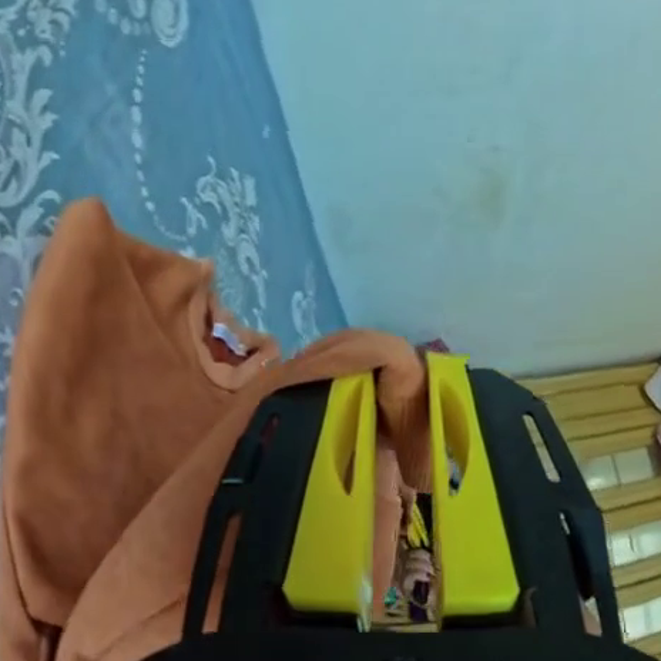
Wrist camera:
Query: Measure how far the spot at pixel (x=589, y=64) and the orange long-sleeve @ (x=106, y=418) are from each other. I need it in meters. Leave out the unit.
Result: 1.25
Query: 0.48 m — is the orange long-sleeve @ (x=106, y=418) closer than that to the camera? (yes/no)
Result: Yes.
Query: How far off is the spot at pixel (x=50, y=250) from whoever took this picture (meters)? Leave out the unit.
Result: 0.26
